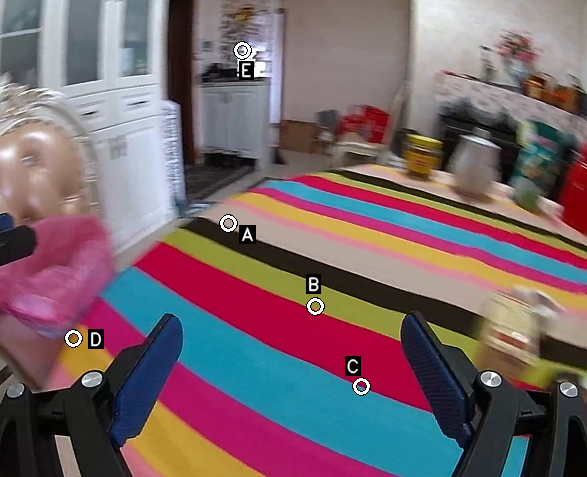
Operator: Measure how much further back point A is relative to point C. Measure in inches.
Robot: Depth difference is 9.6 in.
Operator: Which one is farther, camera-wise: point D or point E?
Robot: Point E is farther.
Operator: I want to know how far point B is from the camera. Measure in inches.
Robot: Point B sits about 12.5 in away.
